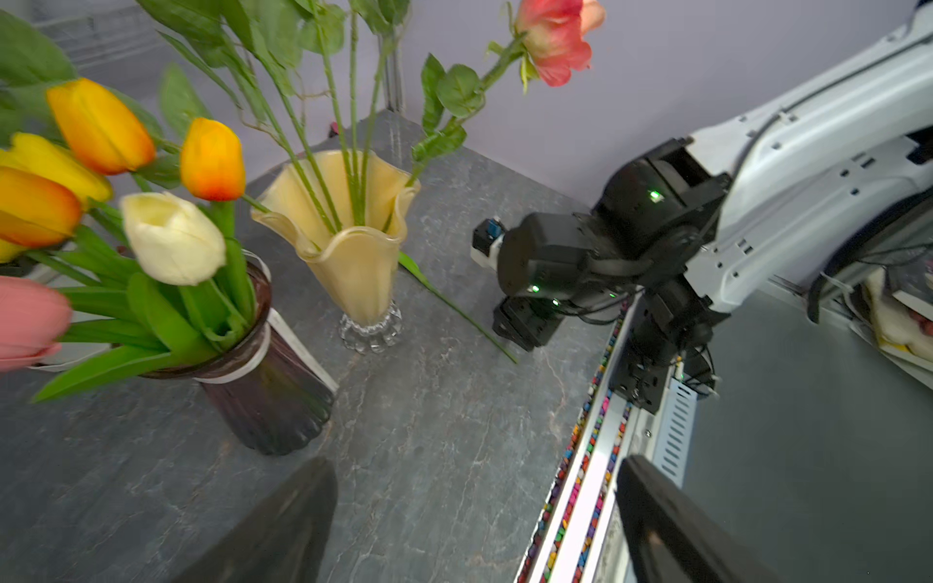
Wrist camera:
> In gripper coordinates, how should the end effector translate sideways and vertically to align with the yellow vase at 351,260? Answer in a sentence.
Move 10.9 cm left and 2.7 cm down.
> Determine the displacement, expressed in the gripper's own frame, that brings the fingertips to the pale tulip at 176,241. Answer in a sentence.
Go 12.9 cm left, 4.0 cm up and 7.4 cm forward.
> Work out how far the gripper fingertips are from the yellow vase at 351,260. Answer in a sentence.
Distance is 24.3 cm.
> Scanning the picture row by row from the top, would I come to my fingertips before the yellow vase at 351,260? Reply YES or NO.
NO.
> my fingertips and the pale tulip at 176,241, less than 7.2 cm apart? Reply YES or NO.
NO
